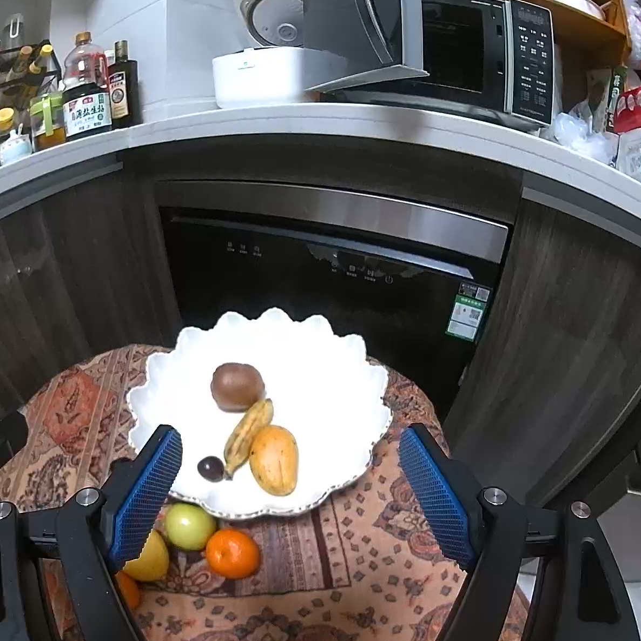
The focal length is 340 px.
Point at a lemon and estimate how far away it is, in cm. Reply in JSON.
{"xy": [151, 566], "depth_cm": 22.0}
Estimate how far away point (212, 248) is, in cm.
57.7
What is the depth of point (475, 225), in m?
0.342
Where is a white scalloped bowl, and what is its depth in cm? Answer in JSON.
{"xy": [325, 392], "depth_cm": 40.9}
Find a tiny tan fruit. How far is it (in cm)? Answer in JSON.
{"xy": [274, 446], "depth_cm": 32.0}
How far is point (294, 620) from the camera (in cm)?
21.2
